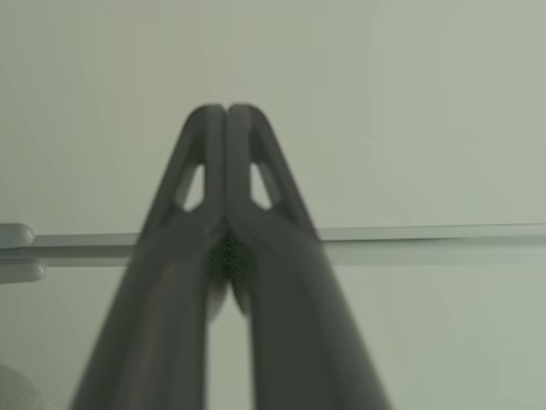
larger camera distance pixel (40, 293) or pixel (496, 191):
pixel (40, 293)
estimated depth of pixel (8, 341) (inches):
43.8
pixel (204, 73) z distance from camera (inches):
28.9
